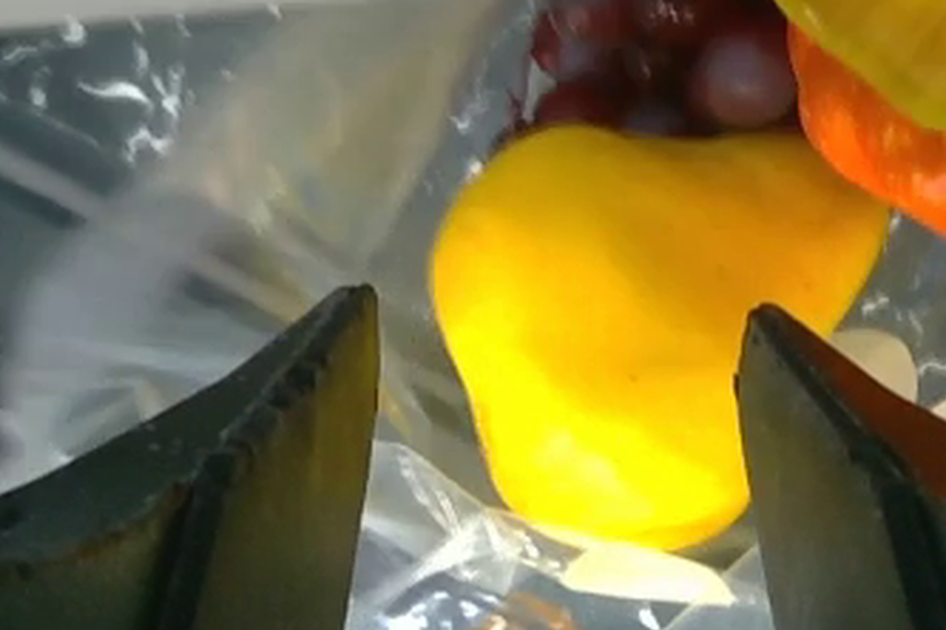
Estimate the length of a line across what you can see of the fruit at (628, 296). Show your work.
Physical span ~ 7.2 cm
Opposite edges: (516, 509), (712, 140)
Apparent span = sqrt((712 - 516)**2 + (509 - 140)**2) = 418 px
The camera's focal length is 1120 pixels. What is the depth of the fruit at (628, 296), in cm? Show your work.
Depth = focal length * physical span / apparent span = 1120 * 7.2 / 418 = 19.3 cm
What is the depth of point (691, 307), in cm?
18.0
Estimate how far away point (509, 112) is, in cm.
31.3
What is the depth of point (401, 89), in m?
0.320
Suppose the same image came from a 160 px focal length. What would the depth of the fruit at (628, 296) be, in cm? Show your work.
Depth = focal length * physical span / apparent span = 160 * 7.2 / 418 = 2.8 cm
